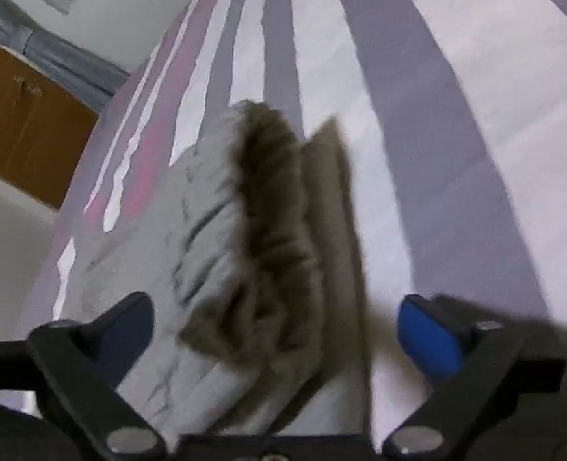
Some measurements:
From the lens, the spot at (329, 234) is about 20.6 cm away.
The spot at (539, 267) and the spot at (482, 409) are 7.6 cm apart.
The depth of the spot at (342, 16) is 30.9 cm.
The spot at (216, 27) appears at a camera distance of 64.5 cm.
